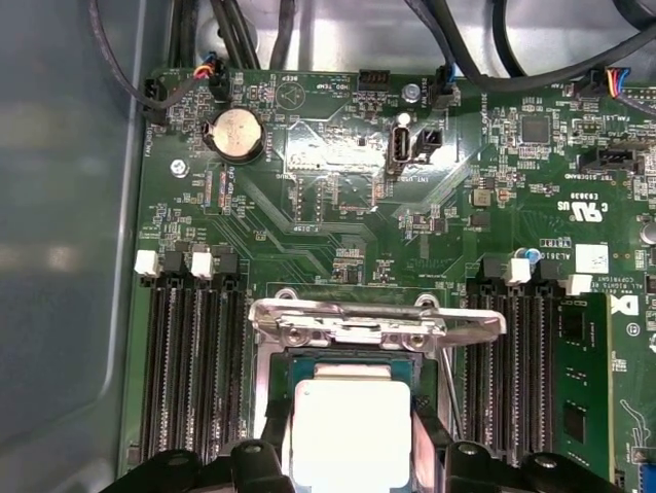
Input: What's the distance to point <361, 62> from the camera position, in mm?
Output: 188 mm
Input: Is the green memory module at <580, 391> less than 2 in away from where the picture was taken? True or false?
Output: false
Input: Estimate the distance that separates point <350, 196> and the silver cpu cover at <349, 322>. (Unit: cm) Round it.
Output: 5 cm
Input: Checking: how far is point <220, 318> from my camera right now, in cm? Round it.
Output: 16 cm
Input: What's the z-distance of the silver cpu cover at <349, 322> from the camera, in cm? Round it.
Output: 16 cm
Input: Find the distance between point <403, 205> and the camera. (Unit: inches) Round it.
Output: 7 in
